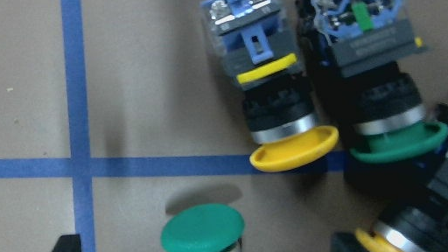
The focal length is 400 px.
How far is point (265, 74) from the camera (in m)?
0.157
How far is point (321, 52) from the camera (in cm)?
17.4
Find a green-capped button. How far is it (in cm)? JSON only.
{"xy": [202, 230], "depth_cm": 17.7}
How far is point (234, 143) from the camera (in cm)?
20.1
